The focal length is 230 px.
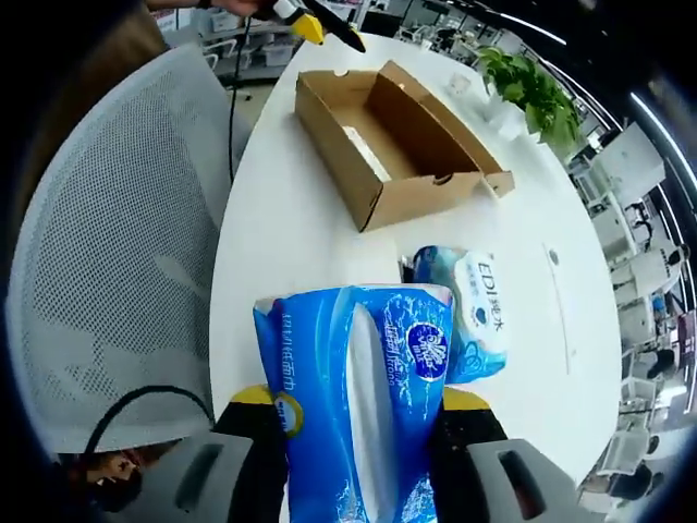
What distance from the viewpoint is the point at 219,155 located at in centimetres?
23.0

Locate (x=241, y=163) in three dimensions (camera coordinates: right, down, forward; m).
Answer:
(-0.169, -0.166, 0.266)

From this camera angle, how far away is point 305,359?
0.252 feet

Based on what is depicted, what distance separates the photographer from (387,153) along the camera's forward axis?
1.081 ft

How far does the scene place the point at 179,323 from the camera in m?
0.170

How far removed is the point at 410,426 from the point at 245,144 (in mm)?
403

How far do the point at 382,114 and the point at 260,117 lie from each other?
22.5cm

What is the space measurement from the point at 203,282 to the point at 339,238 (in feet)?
0.540

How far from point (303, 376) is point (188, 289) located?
194mm

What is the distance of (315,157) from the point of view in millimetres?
294

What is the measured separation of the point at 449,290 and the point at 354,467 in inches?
3.37

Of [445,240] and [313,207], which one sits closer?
[313,207]

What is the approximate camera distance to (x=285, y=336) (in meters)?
0.082

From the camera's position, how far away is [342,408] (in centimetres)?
7.2

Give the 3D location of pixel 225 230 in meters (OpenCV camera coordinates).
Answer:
(-0.156, -0.059, 0.231)

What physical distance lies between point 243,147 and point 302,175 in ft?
0.424

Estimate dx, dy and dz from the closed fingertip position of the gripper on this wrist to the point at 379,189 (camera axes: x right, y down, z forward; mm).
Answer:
(6, -137, 66)

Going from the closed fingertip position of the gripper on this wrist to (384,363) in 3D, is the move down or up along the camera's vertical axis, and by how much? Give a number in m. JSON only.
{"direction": "up", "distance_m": 0.025}

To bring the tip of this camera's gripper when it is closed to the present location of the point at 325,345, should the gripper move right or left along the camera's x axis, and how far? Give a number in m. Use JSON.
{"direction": "left", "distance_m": 0.024}

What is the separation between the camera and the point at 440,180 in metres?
0.219

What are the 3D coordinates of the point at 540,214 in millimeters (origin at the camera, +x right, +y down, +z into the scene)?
(433, -160, 411)

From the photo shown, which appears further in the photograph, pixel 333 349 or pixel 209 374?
pixel 209 374

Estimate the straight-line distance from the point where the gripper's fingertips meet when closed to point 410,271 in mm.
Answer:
158

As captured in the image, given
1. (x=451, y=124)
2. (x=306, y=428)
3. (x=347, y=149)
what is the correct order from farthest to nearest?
1. (x=451, y=124)
2. (x=347, y=149)
3. (x=306, y=428)

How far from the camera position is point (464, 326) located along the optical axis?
0.184 m

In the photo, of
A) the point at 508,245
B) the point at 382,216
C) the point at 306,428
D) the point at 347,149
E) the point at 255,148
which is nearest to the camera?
the point at 306,428
